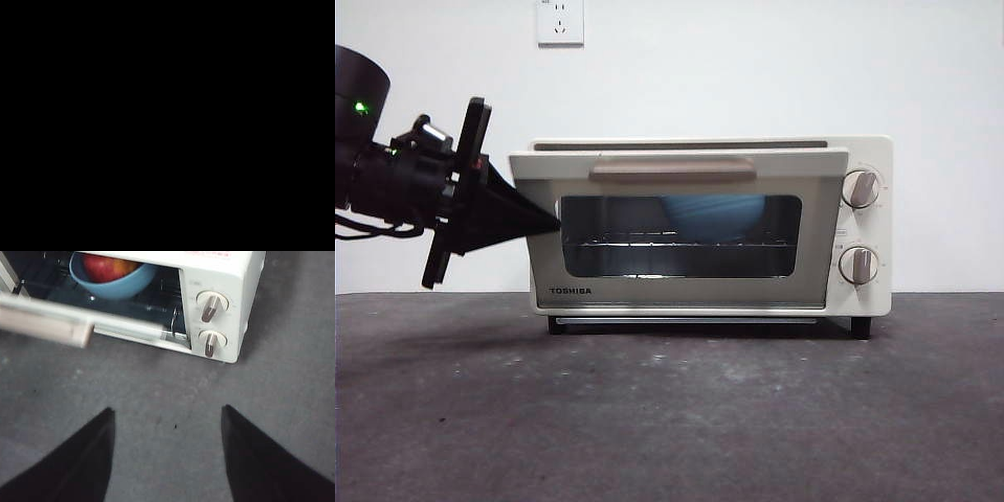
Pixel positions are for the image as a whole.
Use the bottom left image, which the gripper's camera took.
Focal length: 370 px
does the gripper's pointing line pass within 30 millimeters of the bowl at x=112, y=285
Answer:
no
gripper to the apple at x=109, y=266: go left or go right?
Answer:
Looks like left.
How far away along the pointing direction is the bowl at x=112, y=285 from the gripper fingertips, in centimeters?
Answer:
Roughly 34.1 centimeters ahead of the tips.
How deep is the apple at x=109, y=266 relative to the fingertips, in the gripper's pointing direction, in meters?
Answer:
0.346 meters along the approach axis.
